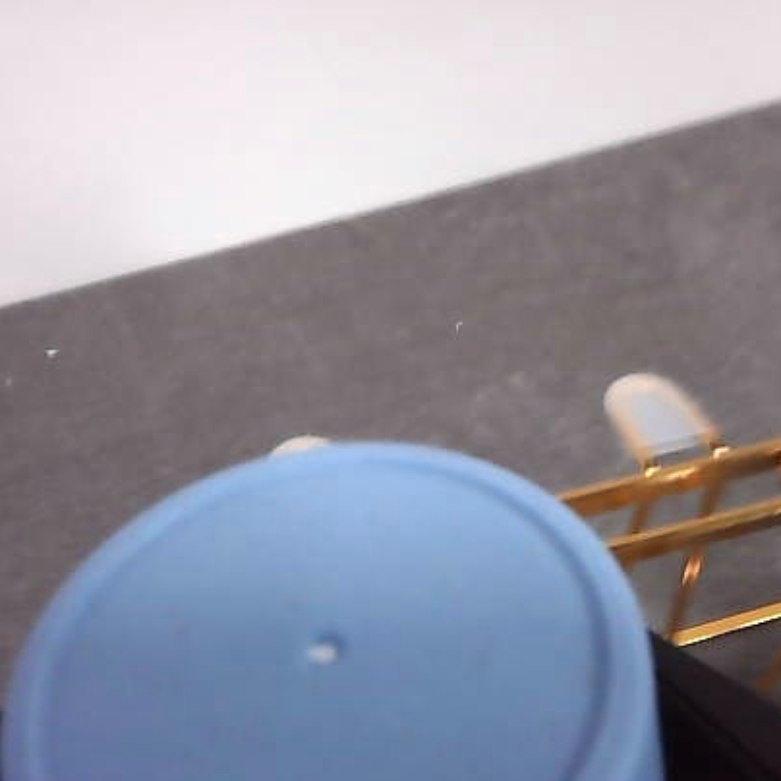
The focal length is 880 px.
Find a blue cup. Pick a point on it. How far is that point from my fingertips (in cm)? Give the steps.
Where the fingertips would meet: at (382, 642), depth ≈ 13.3 cm
Blue cup: at (341, 691), depth ≈ 8.2 cm
Ahead = object depth - fingertip depth = 8.2 - 13.3 = -5.1 cm
Right of the fingertips ≈ -0.4 cm
Down from the fingertips ≈ -0.6 cm
Distance = sqrt(ahead^2 + right^2 + down^2) = sqrt((-5.1)^2 + (-0.4)^2 + (-0.6)^2) = 5.2 cm
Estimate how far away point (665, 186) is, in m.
0.601
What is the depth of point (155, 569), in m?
0.094
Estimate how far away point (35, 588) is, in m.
0.368
